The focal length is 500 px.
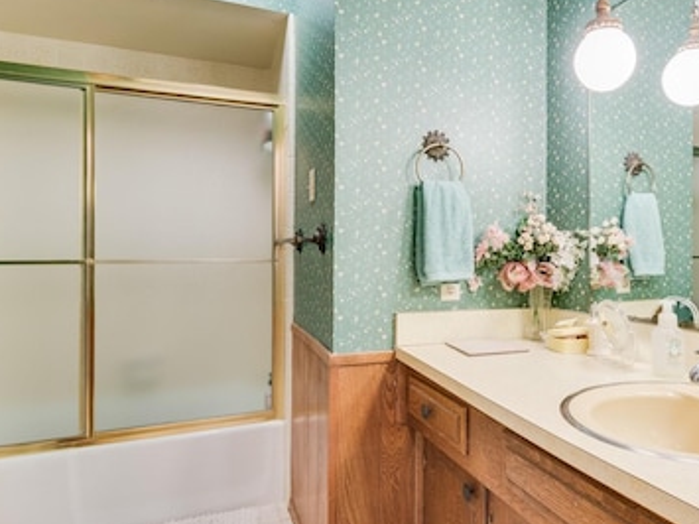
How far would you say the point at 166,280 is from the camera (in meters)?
2.77

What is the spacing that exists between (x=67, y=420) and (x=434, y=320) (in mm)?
1933

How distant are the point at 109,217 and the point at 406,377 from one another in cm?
177

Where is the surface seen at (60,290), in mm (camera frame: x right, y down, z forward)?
(-1268, 126, 2674)

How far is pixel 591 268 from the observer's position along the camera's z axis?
1518 mm

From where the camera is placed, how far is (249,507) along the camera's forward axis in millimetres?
2500

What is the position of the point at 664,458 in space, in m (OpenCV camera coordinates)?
(0.48, 0.30, 0.68)

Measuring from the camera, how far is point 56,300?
268 centimetres

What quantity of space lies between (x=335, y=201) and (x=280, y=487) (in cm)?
157

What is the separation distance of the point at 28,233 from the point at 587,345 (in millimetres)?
2488

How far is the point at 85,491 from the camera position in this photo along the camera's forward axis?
240 cm

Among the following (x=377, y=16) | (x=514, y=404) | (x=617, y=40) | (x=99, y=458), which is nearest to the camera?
(x=514, y=404)

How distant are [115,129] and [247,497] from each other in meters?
1.86

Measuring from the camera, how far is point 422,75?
1.66 metres

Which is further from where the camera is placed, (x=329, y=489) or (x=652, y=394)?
(x=329, y=489)

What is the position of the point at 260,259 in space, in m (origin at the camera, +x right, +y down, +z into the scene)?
(-0.42, -0.02, 2.78)

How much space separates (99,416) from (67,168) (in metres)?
1.17

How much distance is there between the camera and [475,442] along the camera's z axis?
119 centimetres

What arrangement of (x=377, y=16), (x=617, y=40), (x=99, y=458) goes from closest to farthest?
(x=617, y=40)
(x=377, y=16)
(x=99, y=458)

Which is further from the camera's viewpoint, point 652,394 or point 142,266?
point 142,266

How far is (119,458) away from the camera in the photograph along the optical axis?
7.96 ft

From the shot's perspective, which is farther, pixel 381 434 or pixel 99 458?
pixel 99 458

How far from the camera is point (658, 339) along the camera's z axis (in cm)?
116
